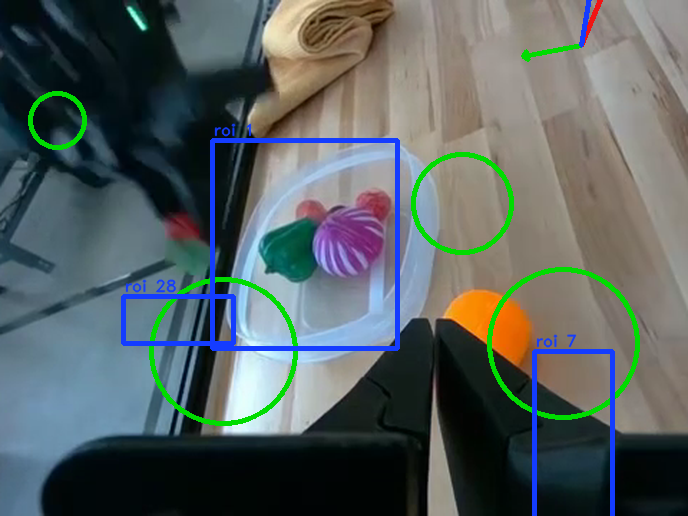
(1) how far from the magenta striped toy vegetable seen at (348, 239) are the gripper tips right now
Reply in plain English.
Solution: The distance from the fingertips to the magenta striped toy vegetable seen at (348, 239) is 0.233 meters.
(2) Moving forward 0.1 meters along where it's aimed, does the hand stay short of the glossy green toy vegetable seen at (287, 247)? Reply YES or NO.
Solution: YES
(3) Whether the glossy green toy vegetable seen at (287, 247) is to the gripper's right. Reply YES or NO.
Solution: NO
